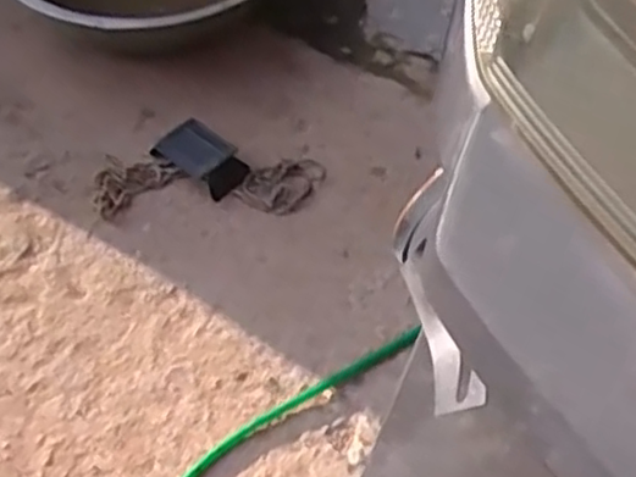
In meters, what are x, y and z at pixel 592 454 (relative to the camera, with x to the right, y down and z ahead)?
(0.068, 0.053, 0.207)

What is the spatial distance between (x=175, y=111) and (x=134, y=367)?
34.3 centimetres

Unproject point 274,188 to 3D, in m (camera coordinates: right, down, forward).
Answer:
(-0.049, -0.055, 0.923)

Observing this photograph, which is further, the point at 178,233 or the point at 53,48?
the point at 53,48

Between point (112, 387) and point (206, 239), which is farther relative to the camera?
point (206, 239)

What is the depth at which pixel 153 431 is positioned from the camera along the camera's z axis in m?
0.743

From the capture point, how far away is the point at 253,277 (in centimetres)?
86.2

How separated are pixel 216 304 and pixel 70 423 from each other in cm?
18.3

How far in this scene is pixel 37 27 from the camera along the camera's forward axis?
3.370 ft

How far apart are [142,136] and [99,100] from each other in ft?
0.216

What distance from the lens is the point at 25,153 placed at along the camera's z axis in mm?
946

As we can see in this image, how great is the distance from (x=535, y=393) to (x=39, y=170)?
2.709 ft

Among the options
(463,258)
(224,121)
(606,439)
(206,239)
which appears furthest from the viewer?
(224,121)

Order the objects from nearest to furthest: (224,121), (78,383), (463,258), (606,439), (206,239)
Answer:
(606,439), (463,258), (78,383), (206,239), (224,121)

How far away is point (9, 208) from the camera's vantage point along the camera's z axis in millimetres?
910

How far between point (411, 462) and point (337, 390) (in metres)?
0.390

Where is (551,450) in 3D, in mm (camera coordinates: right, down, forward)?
(61, 55, 218)

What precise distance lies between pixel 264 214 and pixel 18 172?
293 millimetres

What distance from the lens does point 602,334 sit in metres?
0.213

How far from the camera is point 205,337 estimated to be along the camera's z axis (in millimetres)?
809

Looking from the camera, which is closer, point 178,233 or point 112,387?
point 112,387

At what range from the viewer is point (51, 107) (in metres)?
0.963

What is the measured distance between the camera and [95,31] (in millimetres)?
926
